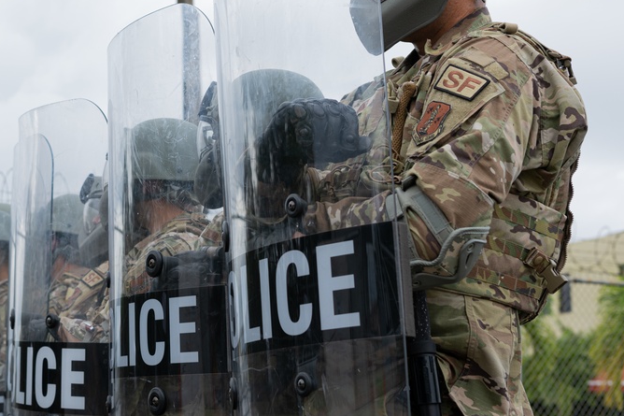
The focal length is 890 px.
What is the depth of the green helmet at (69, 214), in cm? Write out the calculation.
Edges: (68, 193), (68, 234)
Actual size ≈ 15.1 cm
Size in the image = 234 - 193 = 41 px
Distance from the camera = focal length · actual size / size in the image = 890 · 15.1 / 41 = 327.8 cm
